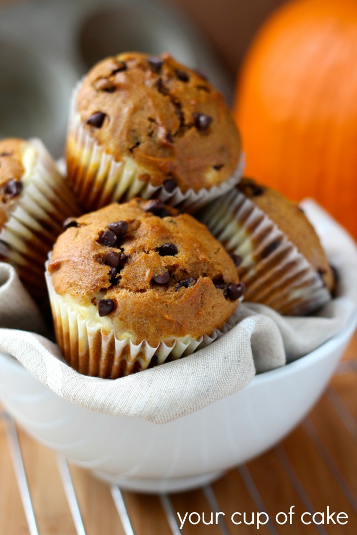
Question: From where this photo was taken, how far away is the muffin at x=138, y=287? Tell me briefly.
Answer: Somewhere near 11.9 inches.

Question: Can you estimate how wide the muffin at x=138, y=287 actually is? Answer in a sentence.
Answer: That'd be about 2.7 inches.

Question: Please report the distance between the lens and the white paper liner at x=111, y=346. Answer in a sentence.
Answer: Its depth is about 11.8 inches.

